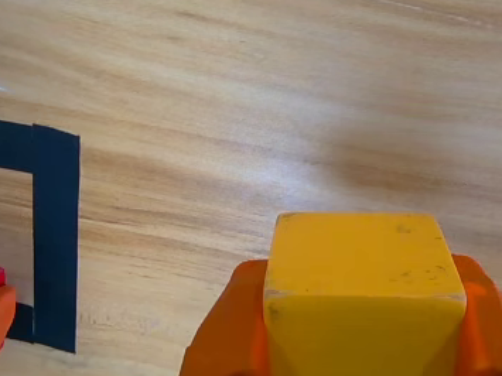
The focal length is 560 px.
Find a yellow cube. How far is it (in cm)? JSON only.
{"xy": [365, 303], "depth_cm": 11.4}
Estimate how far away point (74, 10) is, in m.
0.204
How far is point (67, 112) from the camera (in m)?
0.218
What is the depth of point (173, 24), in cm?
20.3
